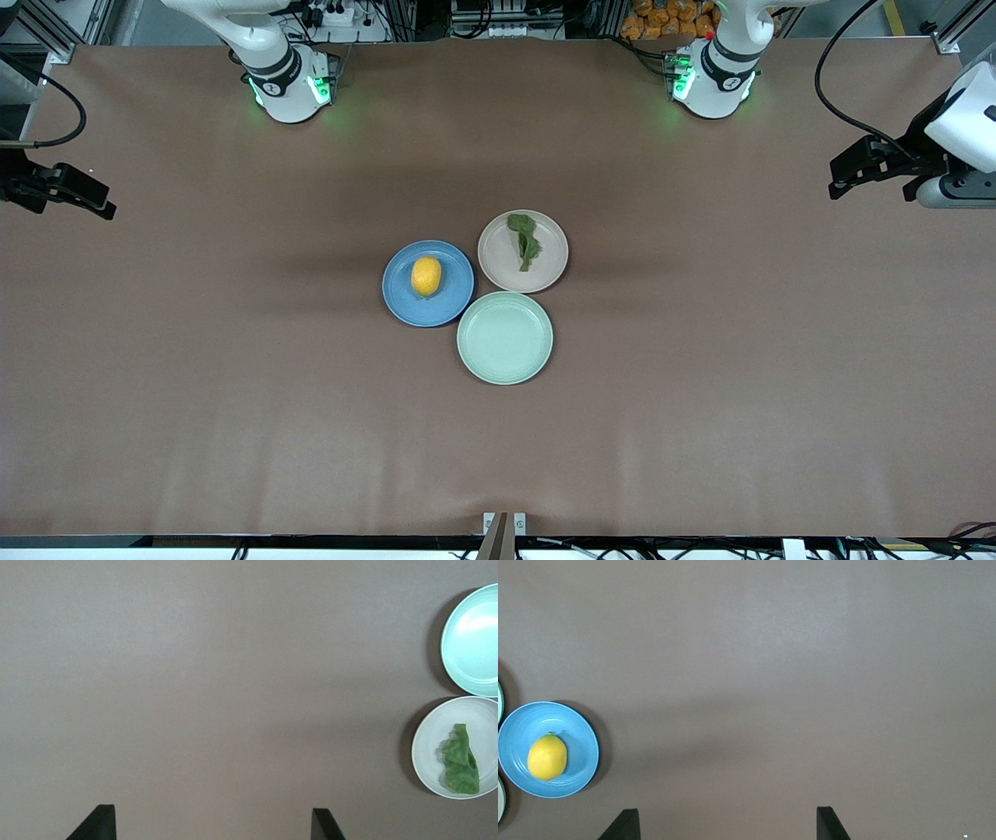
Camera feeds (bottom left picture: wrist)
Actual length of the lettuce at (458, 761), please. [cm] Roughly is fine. 13
